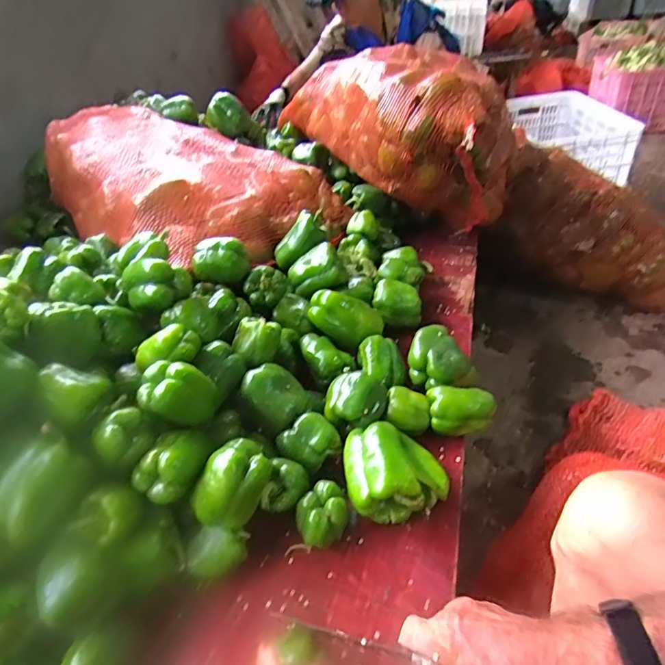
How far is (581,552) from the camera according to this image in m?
0.413

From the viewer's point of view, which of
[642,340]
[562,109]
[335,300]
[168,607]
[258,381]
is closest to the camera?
[168,607]

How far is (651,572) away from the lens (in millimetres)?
371

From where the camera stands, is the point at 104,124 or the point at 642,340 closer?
the point at 104,124

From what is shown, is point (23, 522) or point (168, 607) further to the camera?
point (168, 607)

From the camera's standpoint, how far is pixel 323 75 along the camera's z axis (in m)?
1.121

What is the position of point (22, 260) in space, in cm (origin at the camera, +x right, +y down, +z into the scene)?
(-44.2, -10.3, 67.3)

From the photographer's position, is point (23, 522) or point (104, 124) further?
point (104, 124)

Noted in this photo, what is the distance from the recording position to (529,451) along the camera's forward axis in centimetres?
94.0

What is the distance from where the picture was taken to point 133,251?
0.726 m

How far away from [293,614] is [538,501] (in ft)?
1.390

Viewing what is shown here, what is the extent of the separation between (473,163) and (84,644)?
0.951 m

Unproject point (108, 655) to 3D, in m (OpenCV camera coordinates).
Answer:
(-0.217, 0.313, 0.456)

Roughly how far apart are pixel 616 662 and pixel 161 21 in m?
1.966

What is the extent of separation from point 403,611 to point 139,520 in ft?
0.975

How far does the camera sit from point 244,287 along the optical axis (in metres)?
0.782

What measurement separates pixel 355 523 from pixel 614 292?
1045 mm

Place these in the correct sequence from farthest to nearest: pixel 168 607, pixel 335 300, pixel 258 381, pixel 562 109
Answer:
1. pixel 562 109
2. pixel 335 300
3. pixel 258 381
4. pixel 168 607

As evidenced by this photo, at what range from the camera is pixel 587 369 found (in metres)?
1.109

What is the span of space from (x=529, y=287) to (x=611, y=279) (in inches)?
7.95

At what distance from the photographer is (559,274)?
50.77 inches

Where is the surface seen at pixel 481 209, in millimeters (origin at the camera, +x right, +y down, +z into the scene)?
(334, -277, 1058)

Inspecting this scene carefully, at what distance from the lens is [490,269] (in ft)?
4.346
